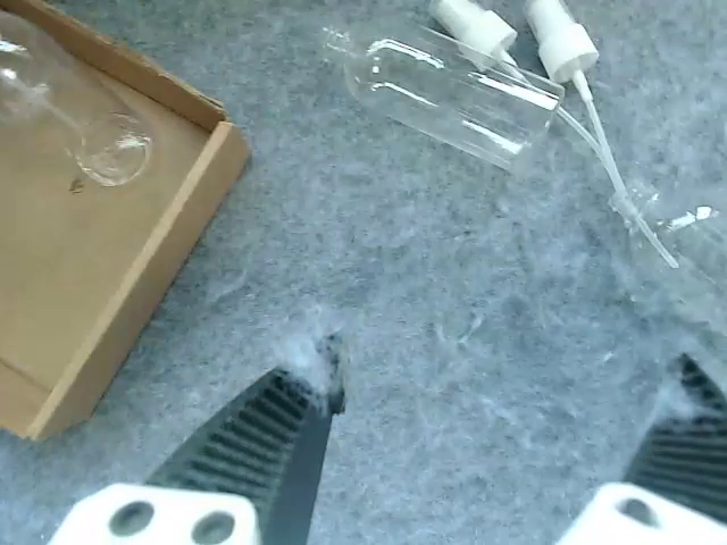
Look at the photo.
open gripper how much for the bottle at (412, 74)? (Unit: inches) Just the number.

1.9

Along whichever side is longest, how long is the bottle at (412, 74)? (Unit: inches) Just the number.

4.8

What is the depth value of the cardboard box? (Unit: inches) Just the number.

9.9

